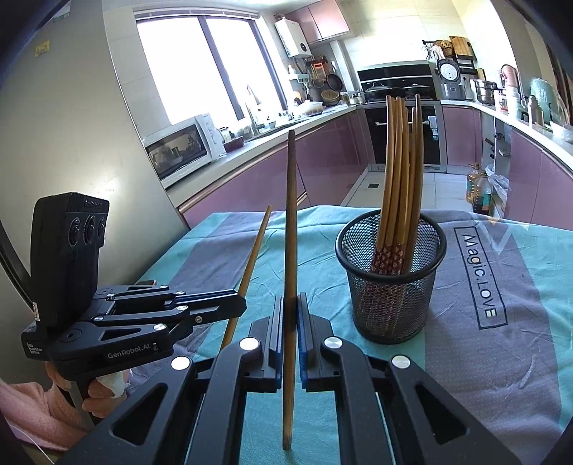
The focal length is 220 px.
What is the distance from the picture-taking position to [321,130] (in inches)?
52.64

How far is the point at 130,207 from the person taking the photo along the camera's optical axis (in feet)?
1.435

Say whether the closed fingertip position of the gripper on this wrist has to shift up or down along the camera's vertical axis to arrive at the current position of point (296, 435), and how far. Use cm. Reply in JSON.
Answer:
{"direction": "down", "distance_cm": 11.2}

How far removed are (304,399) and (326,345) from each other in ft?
0.403

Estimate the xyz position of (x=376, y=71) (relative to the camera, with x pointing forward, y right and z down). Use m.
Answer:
(1.660, 0.955, -1.909)

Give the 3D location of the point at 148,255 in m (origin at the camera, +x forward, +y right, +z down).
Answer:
(0.488, -0.362, 0.023)

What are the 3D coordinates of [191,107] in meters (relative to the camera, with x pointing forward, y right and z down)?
(1.183, -0.669, -0.967)

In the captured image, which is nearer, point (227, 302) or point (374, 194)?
point (227, 302)

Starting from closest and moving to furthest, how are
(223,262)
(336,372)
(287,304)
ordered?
(336,372) < (287,304) < (223,262)

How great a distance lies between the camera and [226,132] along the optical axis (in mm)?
1303

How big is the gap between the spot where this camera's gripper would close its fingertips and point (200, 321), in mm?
58

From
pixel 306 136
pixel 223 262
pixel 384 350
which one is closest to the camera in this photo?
pixel 384 350

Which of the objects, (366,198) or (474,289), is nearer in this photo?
(474,289)

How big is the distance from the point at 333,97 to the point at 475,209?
1907mm

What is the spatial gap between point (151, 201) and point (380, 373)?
0.600 meters

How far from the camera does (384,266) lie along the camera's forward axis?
165mm

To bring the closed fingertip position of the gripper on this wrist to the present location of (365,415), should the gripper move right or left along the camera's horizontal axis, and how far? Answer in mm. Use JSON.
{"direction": "right", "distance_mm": 19}

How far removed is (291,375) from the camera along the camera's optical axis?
97 millimetres

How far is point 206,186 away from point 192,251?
38.9 centimetres

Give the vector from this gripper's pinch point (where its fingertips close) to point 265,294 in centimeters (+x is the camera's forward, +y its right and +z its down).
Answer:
(13.9, -2.9, 2.3)

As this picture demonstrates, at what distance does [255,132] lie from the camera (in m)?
1.433

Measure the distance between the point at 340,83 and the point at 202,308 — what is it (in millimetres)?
2815

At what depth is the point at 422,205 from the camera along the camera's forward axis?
1450 mm

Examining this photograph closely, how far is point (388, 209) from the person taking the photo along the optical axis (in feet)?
0.531

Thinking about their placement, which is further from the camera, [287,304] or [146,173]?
[146,173]

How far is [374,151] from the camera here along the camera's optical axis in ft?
6.633

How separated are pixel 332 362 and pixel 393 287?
0.079m
